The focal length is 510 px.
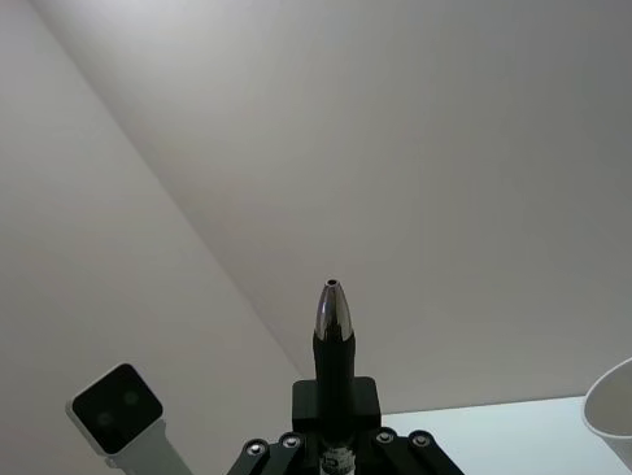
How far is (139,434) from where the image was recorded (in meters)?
0.304

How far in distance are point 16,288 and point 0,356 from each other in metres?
0.094

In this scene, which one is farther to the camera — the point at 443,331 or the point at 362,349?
the point at 362,349

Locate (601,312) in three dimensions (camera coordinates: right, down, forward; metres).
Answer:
(0.276, 0.072, 0.488)

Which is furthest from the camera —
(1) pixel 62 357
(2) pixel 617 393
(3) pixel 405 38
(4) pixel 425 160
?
(1) pixel 62 357

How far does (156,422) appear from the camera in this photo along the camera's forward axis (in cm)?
31.1

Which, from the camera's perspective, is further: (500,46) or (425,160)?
(425,160)

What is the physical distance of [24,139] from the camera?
0.786 m

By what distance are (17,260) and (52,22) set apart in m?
0.470

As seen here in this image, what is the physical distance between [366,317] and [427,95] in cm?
36.5

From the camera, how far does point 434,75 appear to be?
0.484m

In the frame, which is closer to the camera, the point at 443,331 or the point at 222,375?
the point at 443,331

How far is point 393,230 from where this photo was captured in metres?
0.628

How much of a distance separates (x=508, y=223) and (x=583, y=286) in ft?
0.302

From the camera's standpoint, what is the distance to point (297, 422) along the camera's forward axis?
14.7 cm

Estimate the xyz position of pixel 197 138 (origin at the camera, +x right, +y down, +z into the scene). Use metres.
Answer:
(-0.186, -0.156, 0.807)

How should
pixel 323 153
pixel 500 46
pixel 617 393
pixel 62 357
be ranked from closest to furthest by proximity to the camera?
pixel 617 393, pixel 500 46, pixel 323 153, pixel 62 357

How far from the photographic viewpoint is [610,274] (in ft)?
1.516

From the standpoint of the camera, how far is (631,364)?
13.87 inches

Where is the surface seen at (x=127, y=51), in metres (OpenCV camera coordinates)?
(-0.295, -0.293, 0.803)

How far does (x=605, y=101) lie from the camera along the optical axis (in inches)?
15.43

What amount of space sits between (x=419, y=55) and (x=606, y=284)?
0.278 metres

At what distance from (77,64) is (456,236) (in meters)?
0.767
